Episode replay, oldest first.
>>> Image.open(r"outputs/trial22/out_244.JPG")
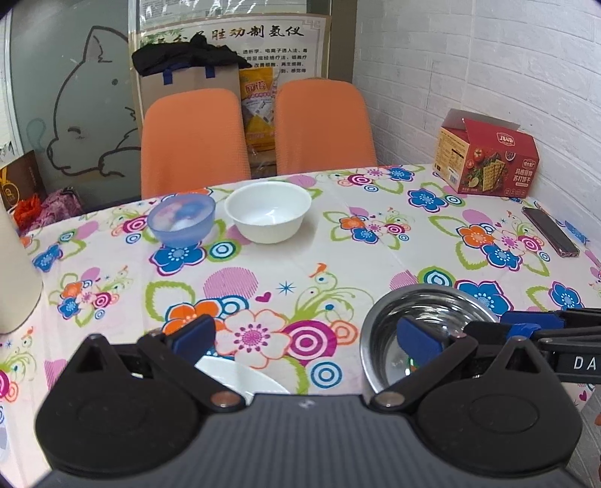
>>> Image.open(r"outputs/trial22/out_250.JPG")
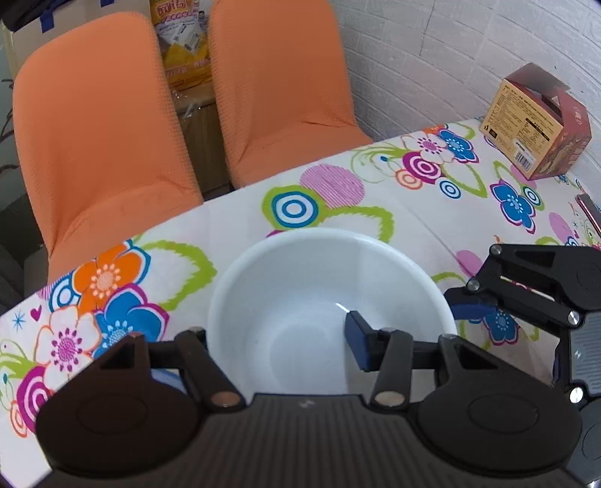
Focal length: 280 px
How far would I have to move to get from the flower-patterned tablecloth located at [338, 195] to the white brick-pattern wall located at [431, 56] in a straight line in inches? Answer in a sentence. The white brick-pattern wall located at [431, 56] lies at a distance from the flower-patterned tablecloth located at [338, 195] of about 24.0 in.
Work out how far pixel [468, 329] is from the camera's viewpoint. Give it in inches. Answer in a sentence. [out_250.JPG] The z-distance from the camera to pixel [468, 329] is 7.0 in.
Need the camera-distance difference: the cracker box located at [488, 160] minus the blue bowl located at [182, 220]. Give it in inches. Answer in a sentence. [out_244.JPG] The additional distance from the camera to the cracker box located at [488, 160], beyond the blue bowl located at [182, 220], is 3.0 in.
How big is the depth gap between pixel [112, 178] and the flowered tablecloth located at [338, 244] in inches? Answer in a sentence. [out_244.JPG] Relative to the camera, pixel [112, 178] is deeper than the flowered tablecloth located at [338, 244] by 32.7 in.
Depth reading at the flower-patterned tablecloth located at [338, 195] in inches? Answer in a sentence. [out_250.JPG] The depth of the flower-patterned tablecloth located at [338, 195] is 9.2 in.
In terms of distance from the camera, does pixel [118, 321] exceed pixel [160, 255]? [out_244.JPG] No.
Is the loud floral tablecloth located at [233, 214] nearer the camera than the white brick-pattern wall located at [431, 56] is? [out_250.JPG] Yes.
